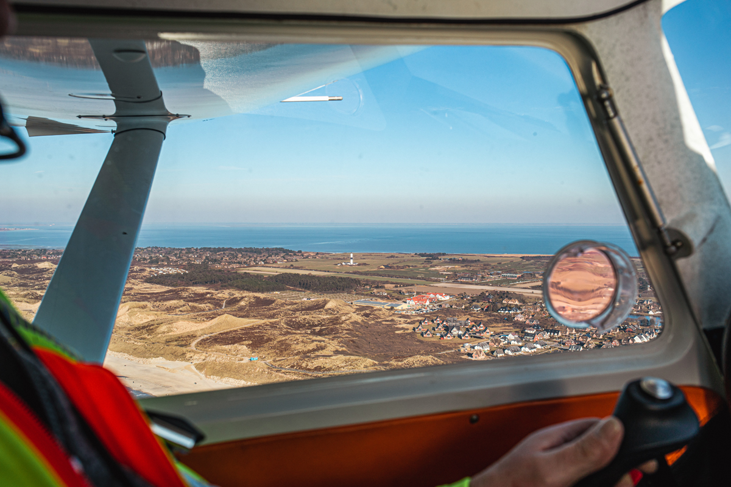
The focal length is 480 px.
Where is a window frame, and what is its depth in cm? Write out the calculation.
Location: (466, 376)
Opposite edges: (21, 23), (717, 386)
Size in the image = √((717 − 21)² + (386 − 23)²) = 785 px
True size ≈ 112.6 cm
Distance = focal length × true size / size in the image = 480 × 112.6 / 785 = 68.9 cm
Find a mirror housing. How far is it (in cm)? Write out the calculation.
Location: (589, 285)
Opposite edges: (543, 288), (636, 283)
Size in the image = √((636 − 543)² + (288 − 283)²) = 93 px
True size ≈ 12.8 cm
Distance = focal length × true size / size in the image = 480 × 12.8 / 93 = 66.1 cm
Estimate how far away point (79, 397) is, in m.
0.392
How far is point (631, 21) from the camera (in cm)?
67.8
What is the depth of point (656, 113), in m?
0.696
